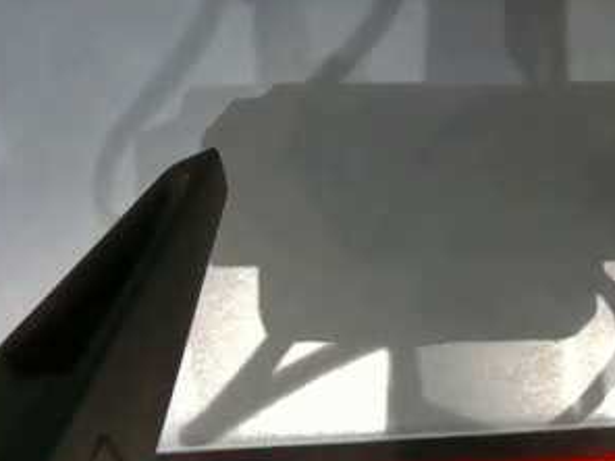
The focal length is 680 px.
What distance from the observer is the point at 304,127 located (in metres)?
0.15

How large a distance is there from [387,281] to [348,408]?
0.03m

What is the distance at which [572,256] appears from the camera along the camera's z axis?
14.2 cm

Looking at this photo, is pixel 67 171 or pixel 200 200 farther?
pixel 67 171

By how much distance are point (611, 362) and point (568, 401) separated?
1.3 cm

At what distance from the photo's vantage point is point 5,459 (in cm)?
7.6

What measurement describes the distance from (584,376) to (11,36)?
0.14 meters

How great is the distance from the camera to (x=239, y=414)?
0.16 m

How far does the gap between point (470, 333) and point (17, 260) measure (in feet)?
0.32

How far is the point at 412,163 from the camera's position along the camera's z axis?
0.14 m

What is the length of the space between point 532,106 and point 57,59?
10.0 centimetres

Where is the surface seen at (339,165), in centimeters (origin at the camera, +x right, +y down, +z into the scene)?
(0.7, -1.4, 14.6)

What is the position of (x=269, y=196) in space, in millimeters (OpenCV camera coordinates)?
(-7, -7, 149)

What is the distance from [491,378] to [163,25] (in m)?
0.10

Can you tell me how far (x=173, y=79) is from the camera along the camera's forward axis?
14.8 centimetres

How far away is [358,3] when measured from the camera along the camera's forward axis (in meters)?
0.14

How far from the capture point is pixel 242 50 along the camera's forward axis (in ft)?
0.48

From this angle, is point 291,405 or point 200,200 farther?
point 291,405

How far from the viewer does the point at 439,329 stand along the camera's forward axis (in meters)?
0.15

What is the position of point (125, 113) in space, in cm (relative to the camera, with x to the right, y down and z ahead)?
(-3.7, -2.5, 15.1)
